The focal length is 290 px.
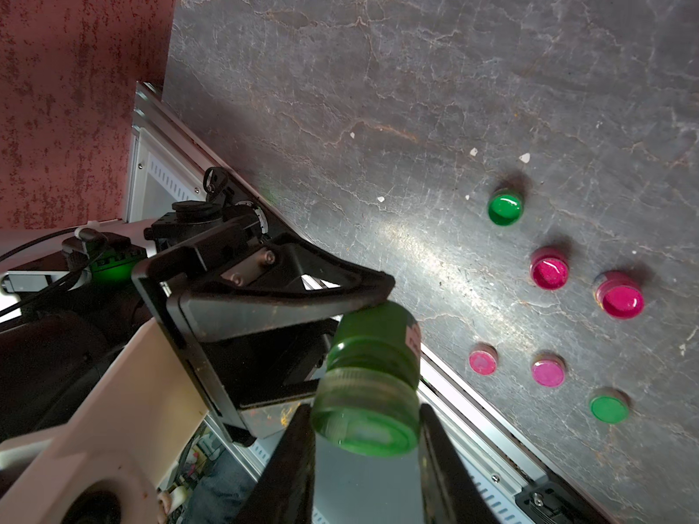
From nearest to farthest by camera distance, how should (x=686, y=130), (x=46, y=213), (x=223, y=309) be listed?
(x=223, y=309), (x=686, y=130), (x=46, y=213)

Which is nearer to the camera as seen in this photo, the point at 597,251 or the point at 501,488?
the point at 597,251

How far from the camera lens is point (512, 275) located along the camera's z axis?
1.019 feet

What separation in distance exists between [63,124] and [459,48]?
0.588m

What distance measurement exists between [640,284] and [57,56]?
2.461ft

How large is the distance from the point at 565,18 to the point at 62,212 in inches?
30.97

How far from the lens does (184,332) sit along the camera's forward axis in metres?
0.128

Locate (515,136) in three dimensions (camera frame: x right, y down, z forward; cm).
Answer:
(16.2, -11.3, 27.4)

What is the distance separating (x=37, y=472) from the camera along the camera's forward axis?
0.085 meters

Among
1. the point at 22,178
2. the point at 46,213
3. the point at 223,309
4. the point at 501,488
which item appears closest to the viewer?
the point at 223,309

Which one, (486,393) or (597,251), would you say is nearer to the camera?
(597,251)

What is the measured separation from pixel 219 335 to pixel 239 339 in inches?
0.80

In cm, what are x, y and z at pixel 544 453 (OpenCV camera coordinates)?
(23.9, 21.9, 35.0)

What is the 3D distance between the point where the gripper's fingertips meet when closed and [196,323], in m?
0.078

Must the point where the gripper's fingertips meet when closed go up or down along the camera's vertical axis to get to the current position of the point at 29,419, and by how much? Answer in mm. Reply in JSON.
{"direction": "down", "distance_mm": 18}

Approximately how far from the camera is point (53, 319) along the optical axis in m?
0.166

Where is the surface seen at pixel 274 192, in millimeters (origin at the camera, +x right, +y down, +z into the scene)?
(-110, -96, 442)

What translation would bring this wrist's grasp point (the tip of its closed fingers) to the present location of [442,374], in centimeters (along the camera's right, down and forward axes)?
(11.9, 9.2, 29.4)

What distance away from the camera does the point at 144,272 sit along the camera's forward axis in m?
0.129

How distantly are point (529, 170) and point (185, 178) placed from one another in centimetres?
52.7

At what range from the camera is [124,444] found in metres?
0.110

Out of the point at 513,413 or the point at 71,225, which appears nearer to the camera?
the point at 513,413

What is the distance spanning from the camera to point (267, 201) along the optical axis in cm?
45.4

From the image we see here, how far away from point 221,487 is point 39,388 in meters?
0.858

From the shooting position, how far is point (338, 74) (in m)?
0.343

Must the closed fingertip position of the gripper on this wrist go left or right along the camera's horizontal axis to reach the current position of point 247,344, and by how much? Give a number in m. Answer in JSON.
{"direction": "left", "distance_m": 0.055}

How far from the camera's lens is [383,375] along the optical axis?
0.087m
